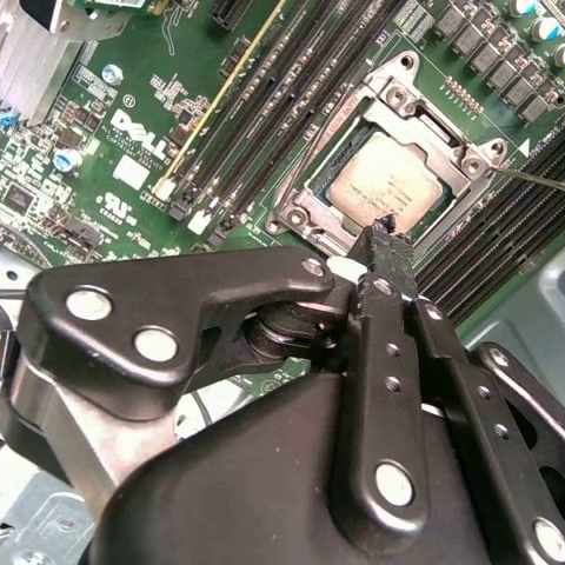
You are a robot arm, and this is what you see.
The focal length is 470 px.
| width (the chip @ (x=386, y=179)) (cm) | 4.2 |
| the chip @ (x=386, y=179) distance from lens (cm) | 20.8 |
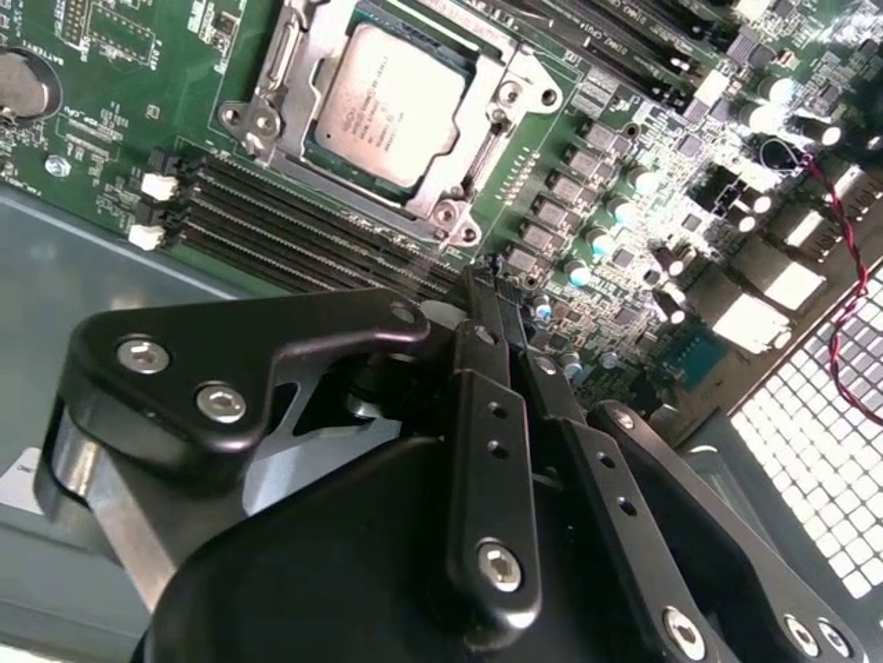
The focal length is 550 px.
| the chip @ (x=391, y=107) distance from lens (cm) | 18.0 |
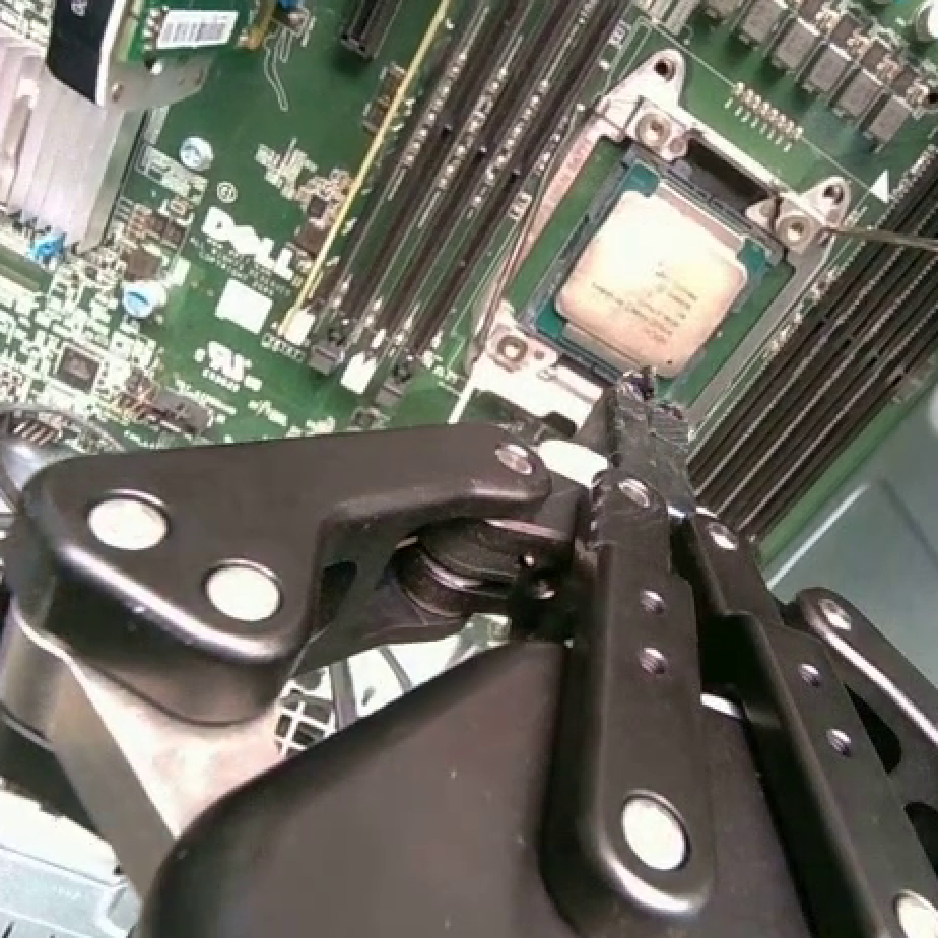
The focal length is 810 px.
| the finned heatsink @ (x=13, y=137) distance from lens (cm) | 20.0 |
